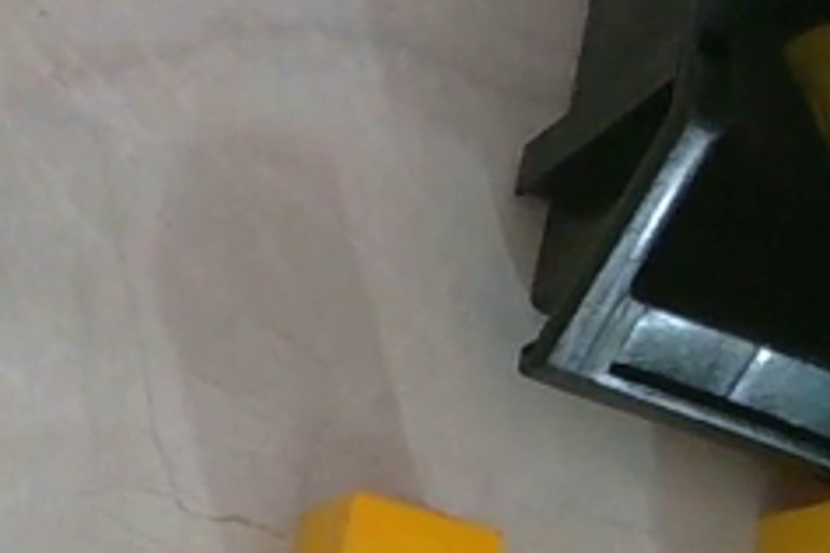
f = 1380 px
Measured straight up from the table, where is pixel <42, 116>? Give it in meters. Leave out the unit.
0.000

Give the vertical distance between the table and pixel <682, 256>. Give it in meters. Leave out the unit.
0.045

